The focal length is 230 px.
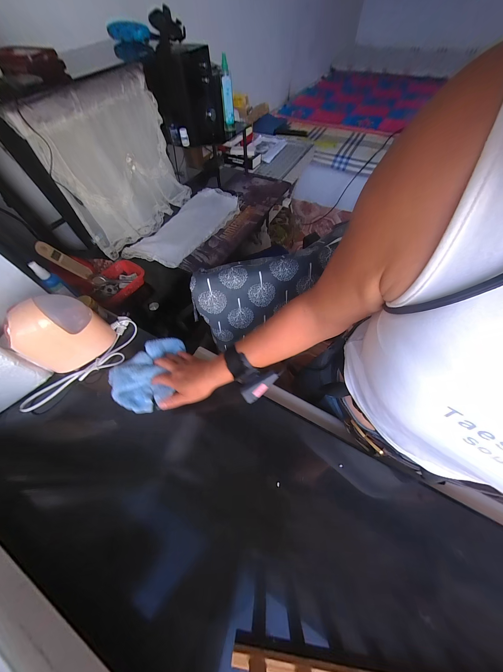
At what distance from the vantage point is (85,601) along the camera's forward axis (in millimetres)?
314

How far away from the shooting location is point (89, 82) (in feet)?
2.105

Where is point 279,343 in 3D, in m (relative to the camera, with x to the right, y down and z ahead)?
(0.043, 0.011, 0.349)

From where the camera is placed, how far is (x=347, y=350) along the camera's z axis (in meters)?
0.384

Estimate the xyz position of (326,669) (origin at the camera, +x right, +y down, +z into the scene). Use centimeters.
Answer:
(8.4, 37.7, 25.6)

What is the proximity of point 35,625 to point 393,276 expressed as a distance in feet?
1.669

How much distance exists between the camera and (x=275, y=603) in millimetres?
480

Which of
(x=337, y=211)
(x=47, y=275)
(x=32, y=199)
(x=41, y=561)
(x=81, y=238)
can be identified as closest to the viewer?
(x=47, y=275)

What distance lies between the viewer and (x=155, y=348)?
1.525ft

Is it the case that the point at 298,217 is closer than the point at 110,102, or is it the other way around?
the point at 110,102

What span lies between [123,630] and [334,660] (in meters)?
0.276

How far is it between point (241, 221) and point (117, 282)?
536 mm

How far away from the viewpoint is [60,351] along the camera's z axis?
1.420 feet

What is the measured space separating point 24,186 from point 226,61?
84.9 cm

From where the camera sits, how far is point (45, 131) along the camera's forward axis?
0.579 metres

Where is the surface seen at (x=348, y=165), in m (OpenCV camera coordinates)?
(0.640, -1.131, 1.495)

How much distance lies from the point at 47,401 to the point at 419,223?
0.615 meters

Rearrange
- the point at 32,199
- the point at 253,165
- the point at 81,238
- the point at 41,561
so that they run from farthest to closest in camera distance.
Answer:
the point at 253,165
the point at 41,561
the point at 81,238
the point at 32,199

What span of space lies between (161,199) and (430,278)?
1.067m

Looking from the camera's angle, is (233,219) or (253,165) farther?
(253,165)

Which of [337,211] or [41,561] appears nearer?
[41,561]

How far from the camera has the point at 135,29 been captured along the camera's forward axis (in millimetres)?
691

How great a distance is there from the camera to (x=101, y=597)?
1.103 feet
